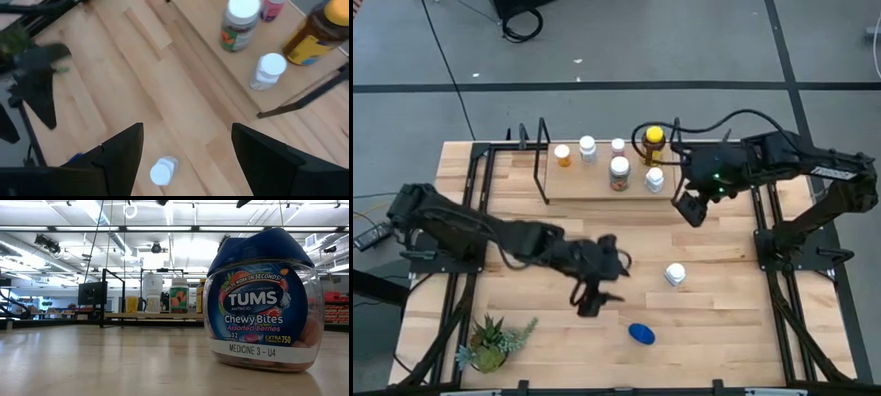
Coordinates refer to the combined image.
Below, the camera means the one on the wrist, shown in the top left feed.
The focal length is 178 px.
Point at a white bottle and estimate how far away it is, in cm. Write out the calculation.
Pixel: (162, 171)
Edges: (153, 165), (173, 175)
Apparent size = √((173 - 153)² + (175 - 165)²) = 22 px
Real size ≈ 4.1 cm
Depth = focal length × real size / apparent size = 178 × 4.1 / 22 = 33.2 cm
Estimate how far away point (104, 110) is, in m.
0.475
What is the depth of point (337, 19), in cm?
24.2
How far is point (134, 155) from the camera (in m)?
0.088
